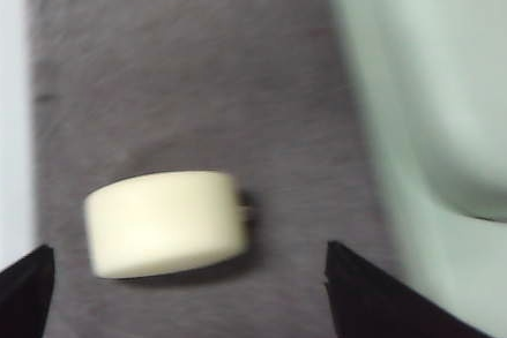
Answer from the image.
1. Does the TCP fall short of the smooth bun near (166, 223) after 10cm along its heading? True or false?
False.
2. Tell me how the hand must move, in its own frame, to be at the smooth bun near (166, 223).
Left by 0.9cm, down by 2.7cm and forward by 6.3cm.
